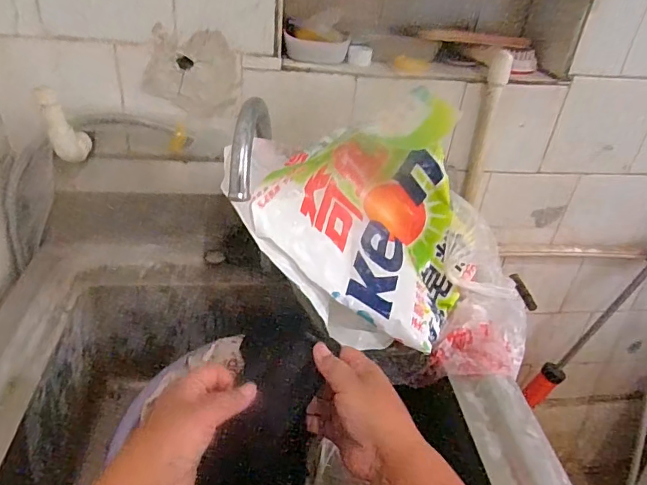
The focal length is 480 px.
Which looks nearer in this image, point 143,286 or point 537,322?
point 143,286

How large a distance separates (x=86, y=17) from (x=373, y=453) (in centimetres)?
56.8

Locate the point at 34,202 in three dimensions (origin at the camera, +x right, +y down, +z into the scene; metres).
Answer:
(-0.376, -0.052, 0.621)

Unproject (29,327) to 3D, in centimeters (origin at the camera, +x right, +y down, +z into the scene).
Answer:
(-33.9, 9.8, 55.1)

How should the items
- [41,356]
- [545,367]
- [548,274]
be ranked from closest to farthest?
[41,356], [548,274], [545,367]

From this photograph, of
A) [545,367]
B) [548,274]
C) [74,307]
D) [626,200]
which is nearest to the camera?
[74,307]

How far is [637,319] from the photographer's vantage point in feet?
3.065

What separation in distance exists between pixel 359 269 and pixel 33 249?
44.2cm

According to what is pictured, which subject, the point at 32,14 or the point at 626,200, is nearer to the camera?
the point at 32,14

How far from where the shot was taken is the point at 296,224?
548 mm

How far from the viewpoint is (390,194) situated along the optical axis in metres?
0.616

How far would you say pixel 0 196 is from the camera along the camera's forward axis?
610mm

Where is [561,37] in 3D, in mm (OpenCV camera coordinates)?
(318, -274, 638)

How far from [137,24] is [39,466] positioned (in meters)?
0.512

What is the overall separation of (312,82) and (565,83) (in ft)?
1.129

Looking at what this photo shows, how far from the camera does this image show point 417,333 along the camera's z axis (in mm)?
537

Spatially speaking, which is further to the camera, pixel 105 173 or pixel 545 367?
pixel 545 367

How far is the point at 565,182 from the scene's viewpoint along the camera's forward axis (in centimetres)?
74.7

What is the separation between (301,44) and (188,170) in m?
0.231

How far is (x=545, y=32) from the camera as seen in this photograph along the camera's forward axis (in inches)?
26.10

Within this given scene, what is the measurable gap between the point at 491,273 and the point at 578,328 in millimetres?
414

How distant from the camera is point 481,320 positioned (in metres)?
0.590

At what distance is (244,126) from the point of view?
0.438 metres
